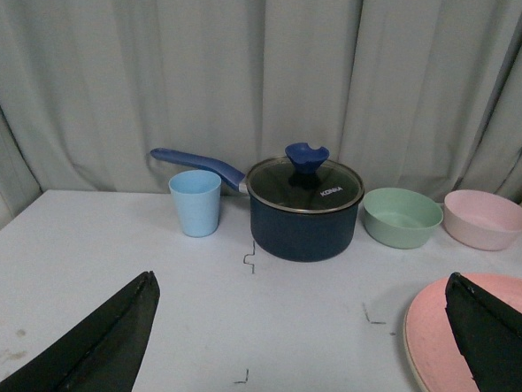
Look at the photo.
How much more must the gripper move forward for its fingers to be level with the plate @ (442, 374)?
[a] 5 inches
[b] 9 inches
a
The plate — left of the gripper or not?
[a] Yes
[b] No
b
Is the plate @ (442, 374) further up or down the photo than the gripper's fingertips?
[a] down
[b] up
a
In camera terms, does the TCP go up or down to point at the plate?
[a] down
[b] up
a
